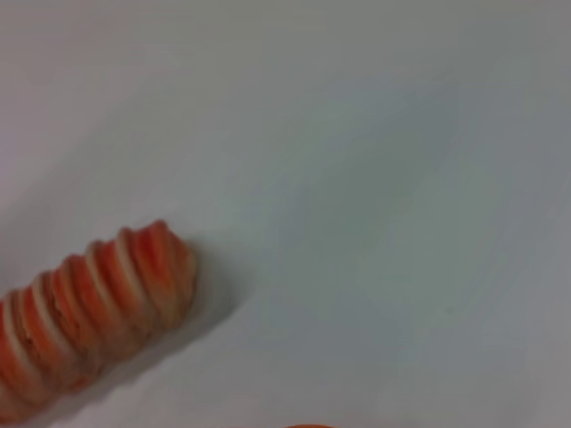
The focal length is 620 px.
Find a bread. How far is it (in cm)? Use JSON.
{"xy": [87, 317], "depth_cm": 30.5}
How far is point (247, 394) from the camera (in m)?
0.302
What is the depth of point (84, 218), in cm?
38.7
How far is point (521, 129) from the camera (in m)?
0.336
